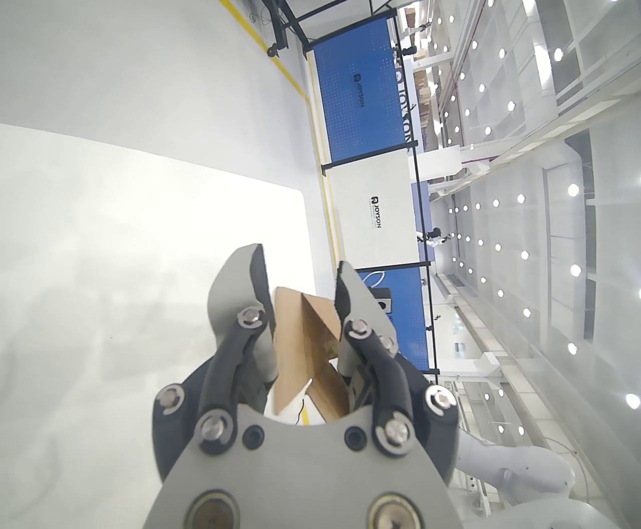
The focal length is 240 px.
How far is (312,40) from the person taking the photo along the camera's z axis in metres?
2.92

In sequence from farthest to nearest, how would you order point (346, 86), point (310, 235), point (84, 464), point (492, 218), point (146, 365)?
point (492, 218), point (346, 86), point (310, 235), point (146, 365), point (84, 464)

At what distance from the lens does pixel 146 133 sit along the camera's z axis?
0.94m

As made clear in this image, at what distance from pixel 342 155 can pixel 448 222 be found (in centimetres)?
503.9

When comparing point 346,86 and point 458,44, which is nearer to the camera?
point 346,86

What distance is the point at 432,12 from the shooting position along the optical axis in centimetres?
391.4

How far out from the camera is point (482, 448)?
1.665ft

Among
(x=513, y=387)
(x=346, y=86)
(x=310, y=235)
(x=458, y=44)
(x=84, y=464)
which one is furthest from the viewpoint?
(x=513, y=387)

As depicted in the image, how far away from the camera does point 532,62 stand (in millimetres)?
3433

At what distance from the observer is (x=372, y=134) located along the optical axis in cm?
290.2

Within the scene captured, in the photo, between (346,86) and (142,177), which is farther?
(346,86)

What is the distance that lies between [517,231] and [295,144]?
5.58 m

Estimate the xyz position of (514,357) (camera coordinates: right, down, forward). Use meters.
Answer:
(4.895, 2.098, 5.379)

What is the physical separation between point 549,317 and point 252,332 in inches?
268.11

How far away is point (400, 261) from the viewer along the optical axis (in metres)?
3.06

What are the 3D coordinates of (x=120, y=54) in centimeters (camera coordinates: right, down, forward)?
(-71.9, -82.9, 83.8)

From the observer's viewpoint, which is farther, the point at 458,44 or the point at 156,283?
the point at 458,44

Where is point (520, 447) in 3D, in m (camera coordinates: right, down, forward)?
(0.486, 0.405, 0.494)

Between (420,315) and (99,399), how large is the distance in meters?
3.39

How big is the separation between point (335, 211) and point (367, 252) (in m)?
0.70

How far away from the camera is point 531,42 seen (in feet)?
10.87

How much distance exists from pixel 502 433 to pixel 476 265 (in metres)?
4.12

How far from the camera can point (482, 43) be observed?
4.34 meters
